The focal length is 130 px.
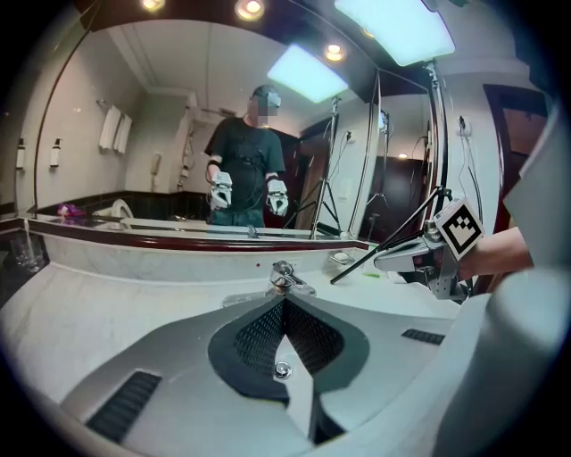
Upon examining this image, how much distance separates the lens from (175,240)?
266 mm

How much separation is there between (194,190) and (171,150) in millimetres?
646

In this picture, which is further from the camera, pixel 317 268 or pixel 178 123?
pixel 178 123

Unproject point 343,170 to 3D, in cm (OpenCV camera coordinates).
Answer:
(48.5, -44.7, 97.9)

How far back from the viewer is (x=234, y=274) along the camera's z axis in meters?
0.36

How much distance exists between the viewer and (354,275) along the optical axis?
1.763 feet

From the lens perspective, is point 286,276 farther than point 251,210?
No

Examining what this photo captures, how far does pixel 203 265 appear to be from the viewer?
1.015ft

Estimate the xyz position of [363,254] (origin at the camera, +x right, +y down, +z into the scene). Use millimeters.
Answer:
(377, 133, 571)

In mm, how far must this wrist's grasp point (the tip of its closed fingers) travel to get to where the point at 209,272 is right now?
301

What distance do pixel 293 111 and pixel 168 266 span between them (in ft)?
6.93

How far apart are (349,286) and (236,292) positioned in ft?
1.28

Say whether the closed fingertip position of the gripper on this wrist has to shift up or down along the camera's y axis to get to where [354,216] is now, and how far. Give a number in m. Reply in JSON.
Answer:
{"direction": "up", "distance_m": 0.126}

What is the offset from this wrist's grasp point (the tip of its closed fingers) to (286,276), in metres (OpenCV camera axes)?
(0.000, 0.058, 0.179)

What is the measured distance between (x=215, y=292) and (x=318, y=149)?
1789mm

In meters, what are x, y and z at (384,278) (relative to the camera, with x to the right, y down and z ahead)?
(0.496, 0.251, 0.541)

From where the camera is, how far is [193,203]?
1692 mm

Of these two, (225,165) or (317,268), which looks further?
(225,165)

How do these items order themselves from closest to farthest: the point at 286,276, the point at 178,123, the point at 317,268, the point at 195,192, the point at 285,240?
the point at 286,276 → the point at 285,240 → the point at 317,268 → the point at 178,123 → the point at 195,192

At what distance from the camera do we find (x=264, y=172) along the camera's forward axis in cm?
89.8

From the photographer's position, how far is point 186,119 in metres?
1.07

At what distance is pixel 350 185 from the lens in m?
0.94

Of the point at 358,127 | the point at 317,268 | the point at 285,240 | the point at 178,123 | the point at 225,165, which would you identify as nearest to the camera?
the point at 285,240

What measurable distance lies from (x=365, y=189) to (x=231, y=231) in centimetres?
93.4

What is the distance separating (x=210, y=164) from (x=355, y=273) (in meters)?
0.97

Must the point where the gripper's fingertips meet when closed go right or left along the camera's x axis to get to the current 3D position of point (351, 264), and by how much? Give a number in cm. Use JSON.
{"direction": "right", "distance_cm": 24.9}

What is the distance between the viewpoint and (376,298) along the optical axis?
0.39 meters
